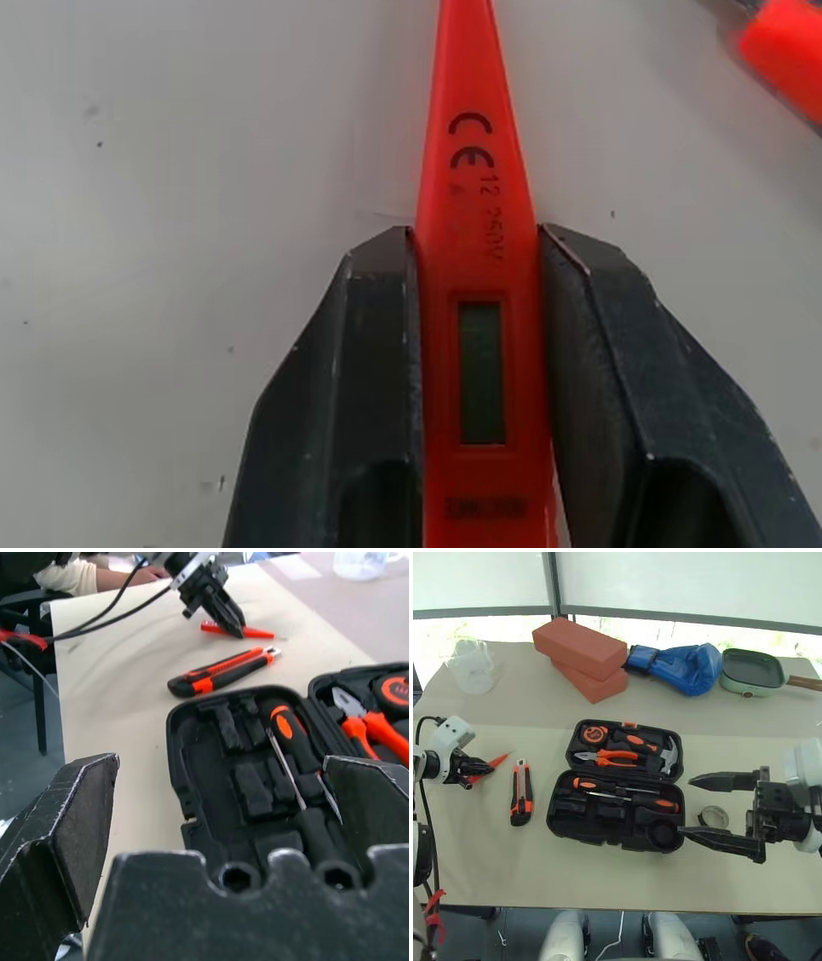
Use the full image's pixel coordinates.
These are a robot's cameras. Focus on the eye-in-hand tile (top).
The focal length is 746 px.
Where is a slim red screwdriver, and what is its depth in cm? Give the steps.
Location: (470, 326)
Edge pixels: (415, 246), (536, 243)
Size in the image = √((536 − 415)² + (246 − 243)²) = 121 px
True size ≈ 1.5 cm
Distance from the camera = focal length × true size ÷ size in the image = 746 × 1.5 ÷ 121 = 9.2 cm
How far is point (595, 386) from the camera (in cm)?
7.0
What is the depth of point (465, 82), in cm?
9.6
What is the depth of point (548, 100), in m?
0.10
